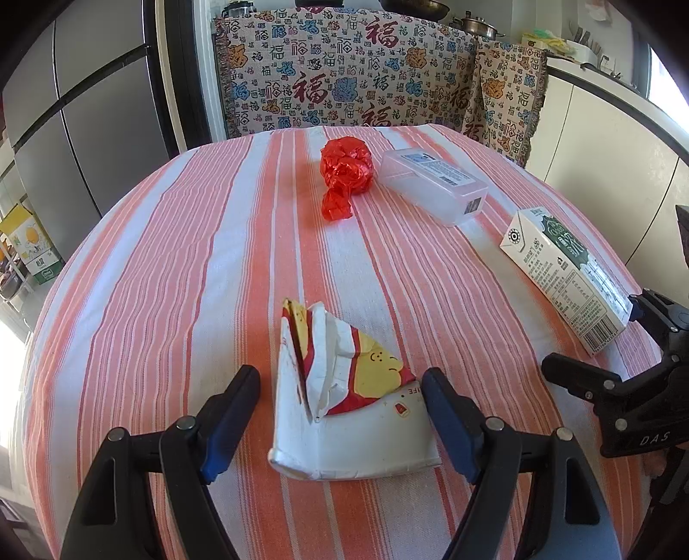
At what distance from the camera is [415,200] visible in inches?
8.15

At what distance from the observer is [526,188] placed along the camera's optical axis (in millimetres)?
249

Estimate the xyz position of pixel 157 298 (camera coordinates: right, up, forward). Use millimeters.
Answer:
(-119, -1, 143)

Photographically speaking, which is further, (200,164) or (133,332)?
(200,164)

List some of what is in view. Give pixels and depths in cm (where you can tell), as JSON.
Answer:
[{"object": "pink-and-white striped cloth", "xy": [181, 266], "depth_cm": 16.0}, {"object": "flattened paper cup", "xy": [345, 405], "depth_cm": 10.1}, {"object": "clear plastic box", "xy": [435, 185]}]

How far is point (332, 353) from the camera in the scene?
10.8cm

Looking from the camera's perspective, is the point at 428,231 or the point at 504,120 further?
the point at 504,120

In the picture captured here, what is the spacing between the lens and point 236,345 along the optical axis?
12.5 centimetres

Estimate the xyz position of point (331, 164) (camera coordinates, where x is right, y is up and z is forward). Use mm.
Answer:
(-7, 114, 207)

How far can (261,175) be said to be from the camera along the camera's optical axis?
0.241 metres

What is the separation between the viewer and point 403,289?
0.149 meters

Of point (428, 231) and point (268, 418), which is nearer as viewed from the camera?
point (268, 418)

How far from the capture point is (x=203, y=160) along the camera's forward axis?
27.8cm

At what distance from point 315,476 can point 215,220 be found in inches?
7.63

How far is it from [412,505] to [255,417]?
78 millimetres

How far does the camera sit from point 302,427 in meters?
0.089

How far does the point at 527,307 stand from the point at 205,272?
0.214 m

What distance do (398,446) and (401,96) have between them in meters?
1.023
